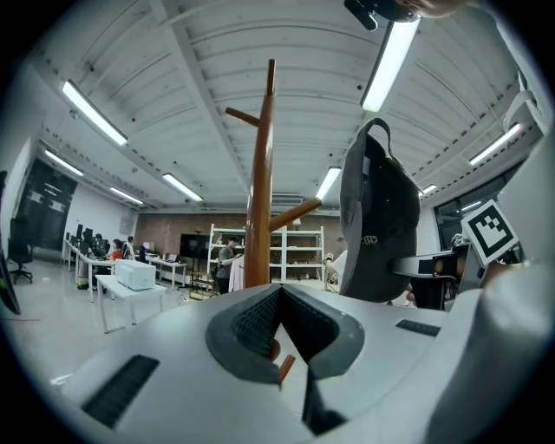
Query: which of the point at [278, 154] and the point at [270, 107] does the camera see from farther away
[A] the point at [270, 107]
[B] the point at [278, 154]
Result: B
Query: How far from the camera would you say the point at [308, 140] is?
[A] 1.70 m
[B] 1.02 m
[C] 0.61 m
[D] 0.36 m
Result: A
Query: how far away is the point at [224, 178] from the camera in this shot
[A] 12.34 m
[B] 1.24 m
[C] 2.67 m
[D] 5.74 m
Result: C
Query: Who is nearer to the camera, the point at [227, 217] or the point at [306, 254]?
[A] the point at [227, 217]
[B] the point at [306, 254]
Result: B
Query: How far into the scene is the point at [190, 255], counting from the camera?
[A] 0.32 m
[B] 0.70 m
[C] 3.38 m
[D] 1.54 m
Result: C
